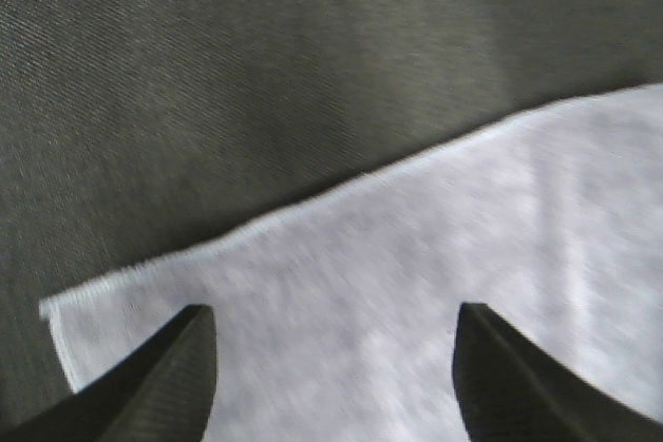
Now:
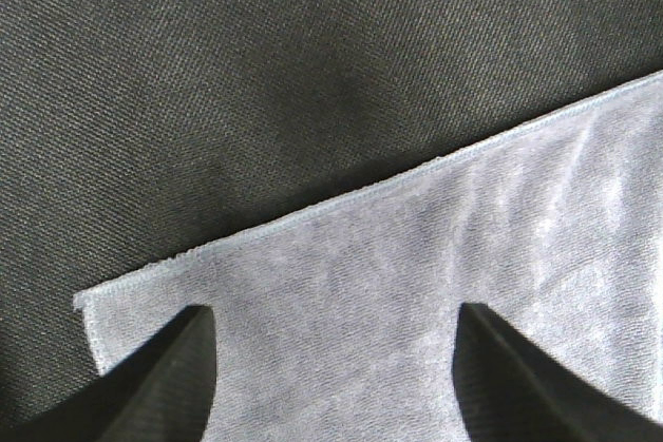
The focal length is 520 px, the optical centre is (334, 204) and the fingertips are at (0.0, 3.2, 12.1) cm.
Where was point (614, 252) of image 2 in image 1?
[537, 260]
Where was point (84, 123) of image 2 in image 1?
[64, 141]
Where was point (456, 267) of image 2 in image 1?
[396, 273]
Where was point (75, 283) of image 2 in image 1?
[48, 289]
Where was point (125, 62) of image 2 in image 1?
[102, 87]
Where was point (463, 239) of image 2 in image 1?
[403, 248]
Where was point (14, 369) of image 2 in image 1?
out of view
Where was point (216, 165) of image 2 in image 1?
[185, 181]
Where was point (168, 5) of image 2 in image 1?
[142, 38]
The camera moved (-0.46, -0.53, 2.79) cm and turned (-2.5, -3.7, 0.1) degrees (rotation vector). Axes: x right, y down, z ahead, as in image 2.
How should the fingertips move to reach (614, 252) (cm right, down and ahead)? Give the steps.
In image 1: (537, 260)
Lens distortion: small
Corrected for the turn = (537, 260) rotated by (2.5, 3.7, -0.1) degrees = (576, 238)
Disparity in x = 576 - 614 = -38 px
Pixels from centre = 576 - 334 = 242 px
Depth = (focal length · move right - pixels from centre · move ahead) / disparity = (520 · (-0.46) - 242 · 2.79) / (-38) = (-239.2 - 675.18) / (-38) = -914.38 / (-38) = 24.1 cm
Right of the camera ≈ 12.8 cm
Down from the camera ≈ 2.2 cm
From the fingertips = (right, down, depth) - fingertips = (12.8, 2.2, 24.1) - (0.0, 3.2, 12.1) = (12.8, -1.0, 12.0) cm
Between the fingers? no
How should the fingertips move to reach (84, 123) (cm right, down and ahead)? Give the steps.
In image 1: (64, 141)
Lens distortion: small
Corrected for the turn = (64, 141) rotated by (2.5, 3.7, -0.1) degrees = (104, 121)
Disparity in x = 104 - 84 = 20 px
Pixels from centre = 104 - 334 = -230 px
Depth = (focal length · move right - pixels from centre · move ahead) / disparity = (520 · (-0.46) - (-230) · 2.79) / 20 = (-239.2 - (-641.7)) / 20 = 402.5 / 20 = 20.1 cm
Right of the camera = (x - centre x) · depth / focal length = (84 - 334) · 20.1 / 520 = -9.7 cm
Down from the camera = (y - centre y) · depth / focal length = (123 - 204) · 20.1 / 520 = -3.1 cm
From the fingertips = (right, down, depth) - fingertips = (-9.7, -3.1, 20.1) - (0.0, 3.2, 12.1) = (-9.7, -6.3, 8.0) cm
Between the fingers? no
